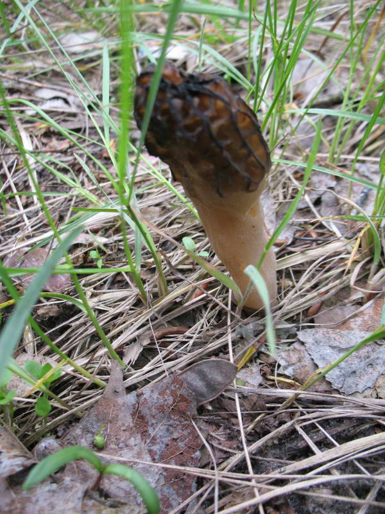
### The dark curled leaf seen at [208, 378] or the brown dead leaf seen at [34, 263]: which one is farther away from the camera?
The brown dead leaf

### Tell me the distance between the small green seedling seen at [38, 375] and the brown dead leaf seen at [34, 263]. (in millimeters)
85 mm

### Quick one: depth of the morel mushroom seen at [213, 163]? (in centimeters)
18.7 cm

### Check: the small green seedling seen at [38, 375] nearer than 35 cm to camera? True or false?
True

